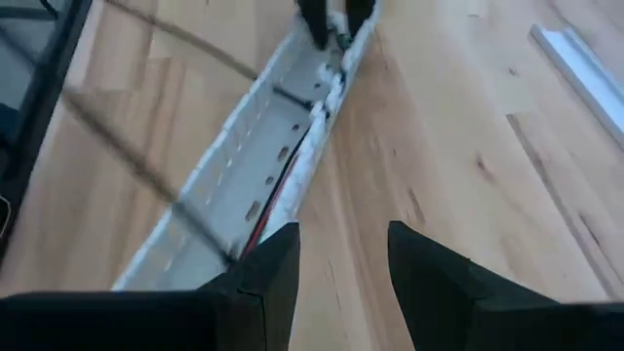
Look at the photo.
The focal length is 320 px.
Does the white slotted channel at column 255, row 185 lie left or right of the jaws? Left
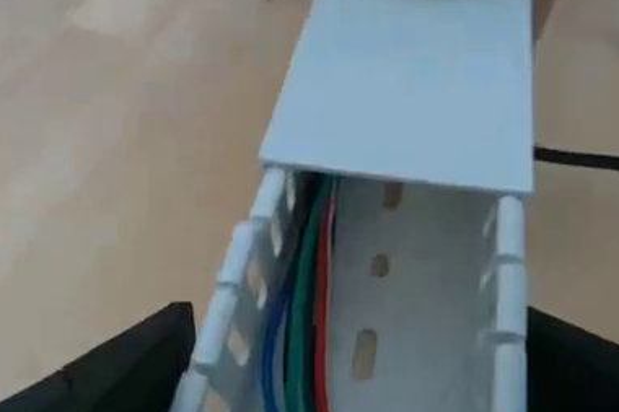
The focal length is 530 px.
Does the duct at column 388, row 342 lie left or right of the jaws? Right
